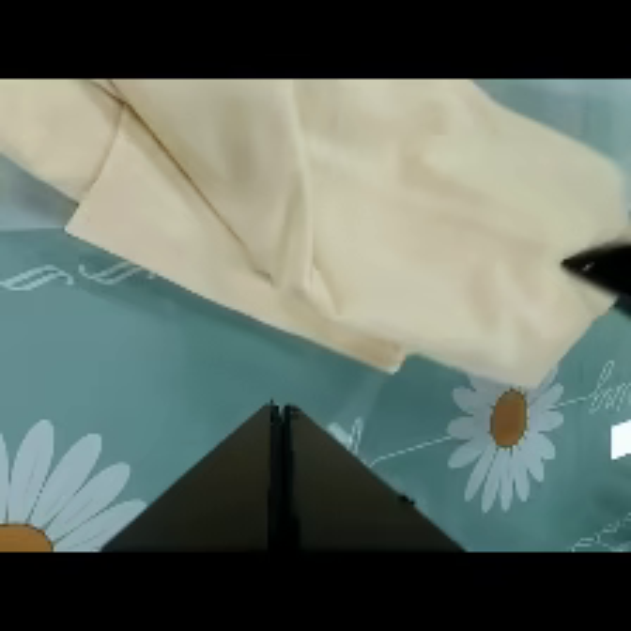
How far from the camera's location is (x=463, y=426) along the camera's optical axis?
0.410 m

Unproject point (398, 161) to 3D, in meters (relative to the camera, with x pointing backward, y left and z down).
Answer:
(-0.358, -0.055, -0.087)

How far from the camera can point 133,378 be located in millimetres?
288

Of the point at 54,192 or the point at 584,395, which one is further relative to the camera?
the point at 584,395

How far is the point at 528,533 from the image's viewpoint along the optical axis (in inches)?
18.08

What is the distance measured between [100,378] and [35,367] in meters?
0.027

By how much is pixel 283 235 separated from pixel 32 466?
0.479ft

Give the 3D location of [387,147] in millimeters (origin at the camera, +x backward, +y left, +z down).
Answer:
(-353, -49, -93)

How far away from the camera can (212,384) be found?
12.19 inches

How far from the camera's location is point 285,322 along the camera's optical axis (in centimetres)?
32.8

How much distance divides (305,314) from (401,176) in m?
0.094

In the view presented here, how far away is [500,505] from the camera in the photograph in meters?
0.437

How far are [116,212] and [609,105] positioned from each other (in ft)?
1.187

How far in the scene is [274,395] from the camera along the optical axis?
0.329 m

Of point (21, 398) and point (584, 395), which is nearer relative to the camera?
point (21, 398)

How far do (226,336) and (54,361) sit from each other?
0.078 meters

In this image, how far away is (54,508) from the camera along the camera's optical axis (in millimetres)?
273

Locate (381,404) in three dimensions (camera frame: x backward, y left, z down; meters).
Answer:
(-0.370, -0.048, 0.043)

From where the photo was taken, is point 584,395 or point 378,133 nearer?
point 378,133

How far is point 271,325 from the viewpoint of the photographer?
1.069 feet

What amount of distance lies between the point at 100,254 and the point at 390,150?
0.539 ft
